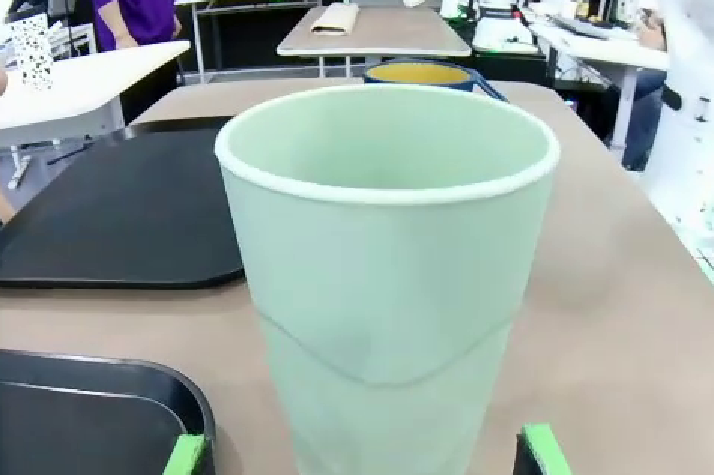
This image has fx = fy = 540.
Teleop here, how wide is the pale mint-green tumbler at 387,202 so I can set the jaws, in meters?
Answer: 0.070 meters
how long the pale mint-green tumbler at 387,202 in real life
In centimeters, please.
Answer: 13.4 centimeters
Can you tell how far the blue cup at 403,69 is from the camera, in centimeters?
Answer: 37.7 centimeters
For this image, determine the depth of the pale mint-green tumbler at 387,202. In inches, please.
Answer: 3.9 inches
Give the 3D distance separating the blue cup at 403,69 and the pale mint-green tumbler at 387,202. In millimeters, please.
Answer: 315 millimeters
